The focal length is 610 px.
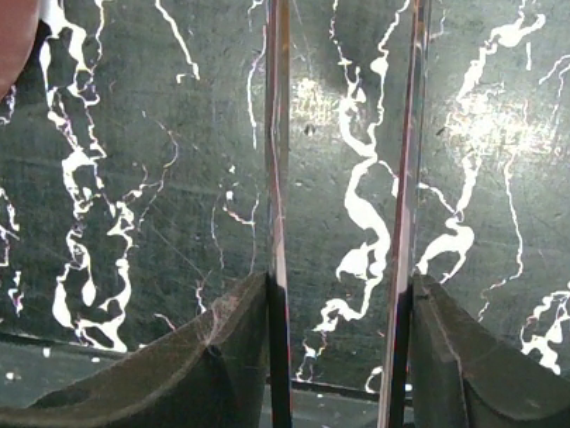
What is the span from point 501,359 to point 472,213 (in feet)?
0.673

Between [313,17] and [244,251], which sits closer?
[313,17]

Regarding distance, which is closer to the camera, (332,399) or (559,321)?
(559,321)

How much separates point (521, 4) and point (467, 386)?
0.693 ft

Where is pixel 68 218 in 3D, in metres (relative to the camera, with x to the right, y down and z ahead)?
(-0.105, 0.002, 0.316)

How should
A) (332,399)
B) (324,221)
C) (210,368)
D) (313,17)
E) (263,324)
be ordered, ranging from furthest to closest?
(332,399) → (324,221) → (313,17) → (263,324) → (210,368)

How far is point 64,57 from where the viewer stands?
282 mm

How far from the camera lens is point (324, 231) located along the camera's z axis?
0.976 feet

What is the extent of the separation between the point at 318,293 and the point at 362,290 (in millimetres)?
22

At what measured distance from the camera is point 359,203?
28.8 cm

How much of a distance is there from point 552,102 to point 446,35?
55 mm

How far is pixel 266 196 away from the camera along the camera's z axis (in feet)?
0.962

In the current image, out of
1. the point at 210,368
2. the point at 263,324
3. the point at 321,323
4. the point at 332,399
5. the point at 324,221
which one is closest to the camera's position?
the point at 210,368

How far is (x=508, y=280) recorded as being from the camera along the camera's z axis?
0.293 meters

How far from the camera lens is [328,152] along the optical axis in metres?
0.281

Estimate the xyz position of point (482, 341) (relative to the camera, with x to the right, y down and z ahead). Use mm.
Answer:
(32, 20, 95)

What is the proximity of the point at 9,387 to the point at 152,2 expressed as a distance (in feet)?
0.784

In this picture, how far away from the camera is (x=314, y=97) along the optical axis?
10.66 inches

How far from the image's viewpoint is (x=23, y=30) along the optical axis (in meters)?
0.252

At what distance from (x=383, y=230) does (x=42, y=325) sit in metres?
0.191

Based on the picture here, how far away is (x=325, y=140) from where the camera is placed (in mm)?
278

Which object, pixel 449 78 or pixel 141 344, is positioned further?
pixel 141 344

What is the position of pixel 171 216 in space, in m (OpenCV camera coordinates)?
(-0.054, 0.001, 0.307)
